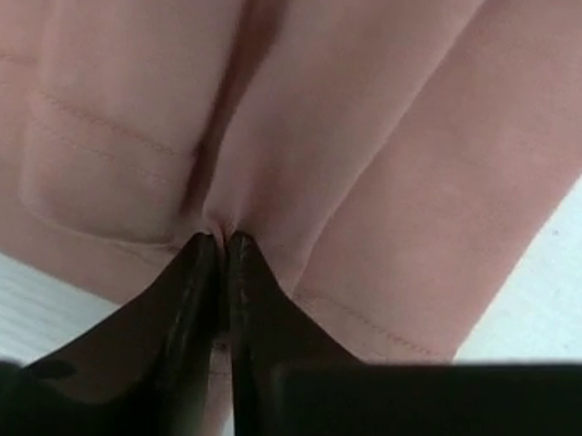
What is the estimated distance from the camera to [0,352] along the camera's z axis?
190 mm

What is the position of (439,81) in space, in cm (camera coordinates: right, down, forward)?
(3.0, -2.8, 13.6)

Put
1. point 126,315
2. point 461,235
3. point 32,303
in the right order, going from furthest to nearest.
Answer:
point 32,303 > point 461,235 > point 126,315

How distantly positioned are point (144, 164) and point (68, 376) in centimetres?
7.2

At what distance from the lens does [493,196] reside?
149 mm

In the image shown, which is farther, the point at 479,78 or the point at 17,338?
the point at 17,338

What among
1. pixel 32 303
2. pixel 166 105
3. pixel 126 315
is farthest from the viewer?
pixel 32 303

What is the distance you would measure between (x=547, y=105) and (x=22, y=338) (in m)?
0.150

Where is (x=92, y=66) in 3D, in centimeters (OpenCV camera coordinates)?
(-4.0, -3.0, 12.9)

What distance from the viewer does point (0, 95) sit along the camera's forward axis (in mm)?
141

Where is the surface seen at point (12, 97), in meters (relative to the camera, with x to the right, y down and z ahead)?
(-0.062, -0.027, 0.141)

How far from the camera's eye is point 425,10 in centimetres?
12.5

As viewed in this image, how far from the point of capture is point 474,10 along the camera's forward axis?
12.7cm

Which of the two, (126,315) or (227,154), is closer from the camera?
(126,315)

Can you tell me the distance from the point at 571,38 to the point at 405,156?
40 mm

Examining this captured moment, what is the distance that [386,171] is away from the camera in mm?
147

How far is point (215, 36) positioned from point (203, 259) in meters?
0.043

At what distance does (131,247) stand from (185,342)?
0.081 meters

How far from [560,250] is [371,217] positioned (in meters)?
0.048

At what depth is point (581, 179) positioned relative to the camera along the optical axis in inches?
5.97

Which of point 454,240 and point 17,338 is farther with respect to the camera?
point 17,338

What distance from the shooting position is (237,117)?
0.137 meters

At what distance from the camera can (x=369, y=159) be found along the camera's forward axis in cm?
14.3
